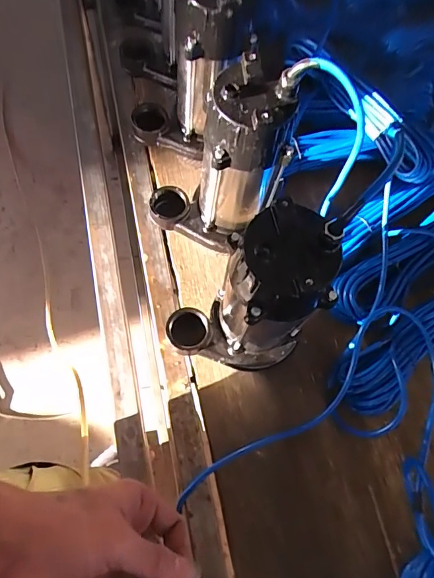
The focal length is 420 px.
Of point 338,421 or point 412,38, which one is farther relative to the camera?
point 412,38

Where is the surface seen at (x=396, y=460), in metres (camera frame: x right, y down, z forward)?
(0.236, 0.226, 0.553)

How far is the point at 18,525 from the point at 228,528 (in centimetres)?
32.9

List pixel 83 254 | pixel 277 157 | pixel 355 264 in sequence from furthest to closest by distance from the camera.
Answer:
pixel 83 254 → pixel 355 264 → pixel 277 157

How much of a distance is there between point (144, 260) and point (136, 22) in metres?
0.423

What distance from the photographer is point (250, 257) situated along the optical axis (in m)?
0.353

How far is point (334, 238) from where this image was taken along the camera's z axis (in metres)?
0.341

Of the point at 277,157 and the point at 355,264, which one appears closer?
the point at 277,157

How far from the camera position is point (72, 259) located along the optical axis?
1.474m

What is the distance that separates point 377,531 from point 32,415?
3.586 ft

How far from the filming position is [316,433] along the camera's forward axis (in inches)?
21.65

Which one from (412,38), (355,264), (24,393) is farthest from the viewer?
(24,393)

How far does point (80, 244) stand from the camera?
147.5cm

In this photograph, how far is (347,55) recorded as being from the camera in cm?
90.8

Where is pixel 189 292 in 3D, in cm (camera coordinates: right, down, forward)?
(-4.0, 0.5, 61.3)

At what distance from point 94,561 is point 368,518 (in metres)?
0.400

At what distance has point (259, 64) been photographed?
0.417 metres

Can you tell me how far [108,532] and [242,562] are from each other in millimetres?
311

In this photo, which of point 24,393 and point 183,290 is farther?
point 24,393

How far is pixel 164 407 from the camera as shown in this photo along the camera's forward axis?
50.34 inches

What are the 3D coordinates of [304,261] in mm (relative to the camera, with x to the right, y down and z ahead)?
(73, -23, 350)

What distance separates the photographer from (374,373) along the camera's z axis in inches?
21.63

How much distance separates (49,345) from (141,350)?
0.976 feet
